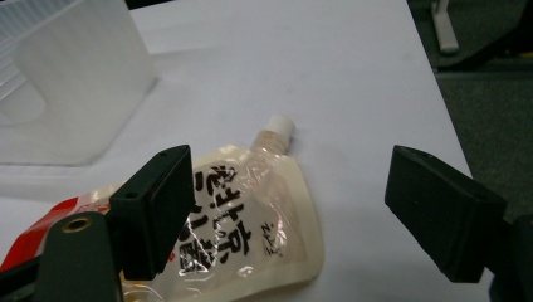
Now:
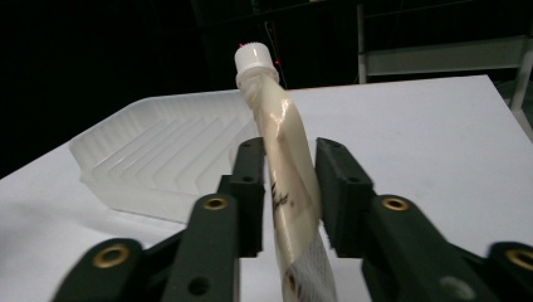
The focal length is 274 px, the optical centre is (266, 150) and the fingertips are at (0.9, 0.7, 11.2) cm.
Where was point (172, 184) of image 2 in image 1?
[0, 116]
